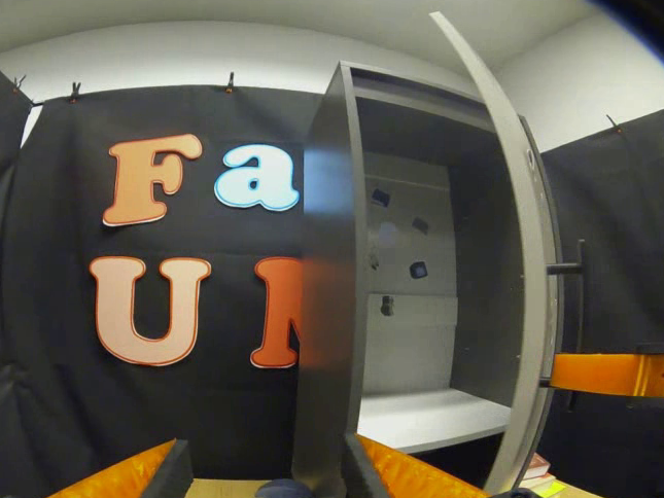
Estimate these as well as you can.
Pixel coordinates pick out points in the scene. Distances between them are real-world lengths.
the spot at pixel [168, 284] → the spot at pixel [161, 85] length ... 31.0 in
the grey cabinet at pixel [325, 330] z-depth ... 19.5 in
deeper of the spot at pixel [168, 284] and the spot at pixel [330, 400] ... the spot at pixel [168, 284]
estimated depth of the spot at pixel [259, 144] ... 36.4 in
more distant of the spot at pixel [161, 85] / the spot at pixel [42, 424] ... the spot at pixel [161, 85]
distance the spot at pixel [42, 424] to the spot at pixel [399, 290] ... 40.9 in
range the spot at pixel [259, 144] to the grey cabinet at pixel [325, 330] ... 27.0 in
